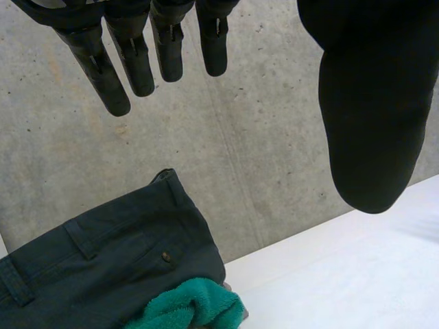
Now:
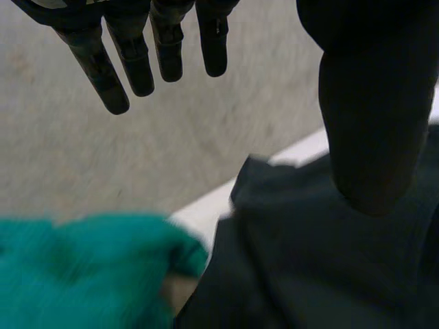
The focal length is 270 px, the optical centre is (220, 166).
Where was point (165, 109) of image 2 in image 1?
[226, 171]
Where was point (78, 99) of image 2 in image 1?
[157, 159]
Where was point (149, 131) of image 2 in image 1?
[210, 188]
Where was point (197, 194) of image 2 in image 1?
[246, 250]
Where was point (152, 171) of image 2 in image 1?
[208, 223]
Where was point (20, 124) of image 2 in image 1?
[113, 175]
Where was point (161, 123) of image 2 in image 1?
[221, 183]
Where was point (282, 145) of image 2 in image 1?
[335, 212]
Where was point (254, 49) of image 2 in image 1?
[313, 121]
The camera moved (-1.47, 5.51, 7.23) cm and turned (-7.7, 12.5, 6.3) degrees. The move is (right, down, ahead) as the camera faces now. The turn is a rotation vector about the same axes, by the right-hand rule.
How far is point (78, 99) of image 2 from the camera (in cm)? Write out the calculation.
Same point in image 1: (157, 159)
Lens distortion: small
With the camera's turn undone = (157, 159) rotated by (7.7, -12.5, -6.3) degrees = (87, 131)
Shift in y = 131 - 99 = 32 px
Pixels from centre = 131 - 166 = -35 px
Depth = (focal length * move down - pixels from centre * move ahead) / shift = (270 * 5.51 - (-35) * 7.23) / 32 = (1487.7 - (-253.05)) / 32 = 1740.75 / 32 = 54.4 cm
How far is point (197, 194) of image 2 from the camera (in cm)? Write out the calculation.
Same point in image 1: (246, 250)
Lens distortion: small
With the camera's turn undone = (246, 250) rotated by (7.7, -12.5, -6.3) degrees = (194, 211)
Shift in y = 211 - 194 = 17 px
Pixels from centre = 211 - 166 = 45 px
Depth = (focal length * move down - pixels from centre * move ahead) / shift = (270 * 5.51 - 45 * 7.23) / 17 = (1487.7 - 325.35) / 17 = 1162.35 / 17 = 68.4 cm
